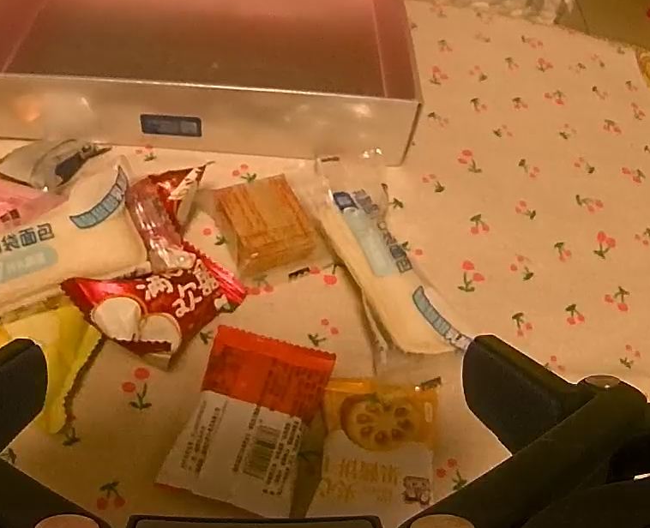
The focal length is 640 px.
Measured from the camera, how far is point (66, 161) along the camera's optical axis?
302mm

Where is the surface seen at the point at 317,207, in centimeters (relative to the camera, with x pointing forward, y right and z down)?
(29.9, -0.3, -2.6)

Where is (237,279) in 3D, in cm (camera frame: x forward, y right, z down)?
(27.9, -3.8, 0.7)

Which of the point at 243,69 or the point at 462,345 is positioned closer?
the point at 462,345

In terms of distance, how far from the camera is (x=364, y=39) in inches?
16.18

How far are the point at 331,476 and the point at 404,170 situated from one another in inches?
7.01

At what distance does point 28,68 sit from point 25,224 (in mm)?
184

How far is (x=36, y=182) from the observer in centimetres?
28.5

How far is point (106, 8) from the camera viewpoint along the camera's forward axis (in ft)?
1.33

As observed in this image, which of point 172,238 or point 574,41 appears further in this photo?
point 574,41

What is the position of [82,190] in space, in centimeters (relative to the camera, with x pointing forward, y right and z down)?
(24.3, -9.7, -2.8)

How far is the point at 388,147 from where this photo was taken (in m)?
0.33

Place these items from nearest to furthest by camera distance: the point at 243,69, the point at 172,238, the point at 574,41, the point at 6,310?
the point at 6,310 < the point at 172,238 < the point at 243,69 < the point at 574,41

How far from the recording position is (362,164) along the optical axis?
0.34m

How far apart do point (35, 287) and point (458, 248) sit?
19.9 centimetres

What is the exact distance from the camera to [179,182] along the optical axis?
0.906ft

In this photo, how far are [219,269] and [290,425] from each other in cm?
7.6

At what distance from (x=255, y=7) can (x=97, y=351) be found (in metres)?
0.28

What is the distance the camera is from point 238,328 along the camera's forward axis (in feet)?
0.88

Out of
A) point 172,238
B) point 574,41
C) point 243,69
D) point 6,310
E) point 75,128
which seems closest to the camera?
point 6,310

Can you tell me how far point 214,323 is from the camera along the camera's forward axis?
27.4cm

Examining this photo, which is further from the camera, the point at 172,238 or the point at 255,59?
the point at 255,59

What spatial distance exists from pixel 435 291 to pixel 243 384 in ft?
0.30
